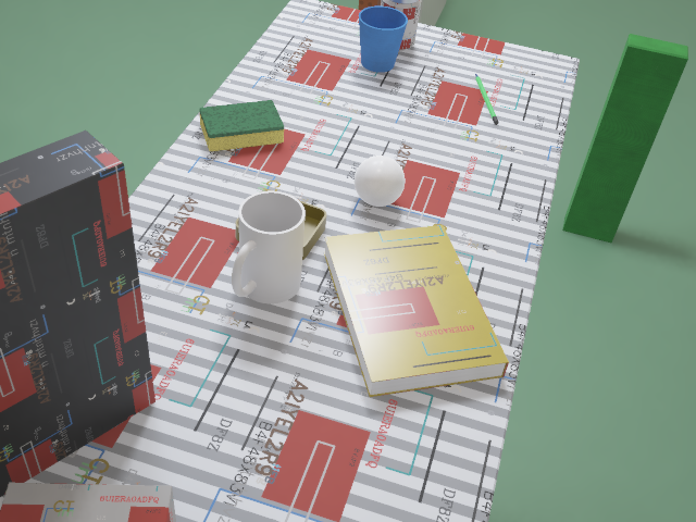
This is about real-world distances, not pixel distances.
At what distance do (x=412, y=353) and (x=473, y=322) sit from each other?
0.09 metres

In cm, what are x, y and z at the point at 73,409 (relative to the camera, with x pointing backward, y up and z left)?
(-74.6, -13.6, 25.1)

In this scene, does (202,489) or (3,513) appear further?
(202,489)

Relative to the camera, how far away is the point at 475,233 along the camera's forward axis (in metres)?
1.06

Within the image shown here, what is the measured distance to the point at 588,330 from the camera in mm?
2242

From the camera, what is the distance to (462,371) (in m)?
0.87

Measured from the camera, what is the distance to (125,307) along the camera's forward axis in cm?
71.7

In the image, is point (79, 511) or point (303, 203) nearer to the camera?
point (79, 511)

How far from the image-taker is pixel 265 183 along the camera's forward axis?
1102 mm

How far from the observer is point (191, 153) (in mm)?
1135

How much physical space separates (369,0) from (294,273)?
6.437 feet

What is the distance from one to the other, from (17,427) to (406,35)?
3.027 ft

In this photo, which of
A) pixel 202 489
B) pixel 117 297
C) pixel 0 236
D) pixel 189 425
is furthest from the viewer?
pixel 189 425

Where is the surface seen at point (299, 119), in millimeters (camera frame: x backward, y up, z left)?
(-1218, 212, 72)

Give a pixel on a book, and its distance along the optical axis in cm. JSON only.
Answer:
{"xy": [411, 311], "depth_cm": 91.7}

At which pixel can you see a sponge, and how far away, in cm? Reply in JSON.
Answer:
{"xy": [241, 125], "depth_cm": 114.3}

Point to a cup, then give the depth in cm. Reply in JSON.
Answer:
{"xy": [380, 40], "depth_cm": 128.4}

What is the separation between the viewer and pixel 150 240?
3.291 ft

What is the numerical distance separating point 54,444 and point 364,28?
0.81 metres

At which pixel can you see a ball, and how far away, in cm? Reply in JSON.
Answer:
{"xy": [380, 181], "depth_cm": 103.9}

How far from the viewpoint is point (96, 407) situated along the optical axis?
0.77 m
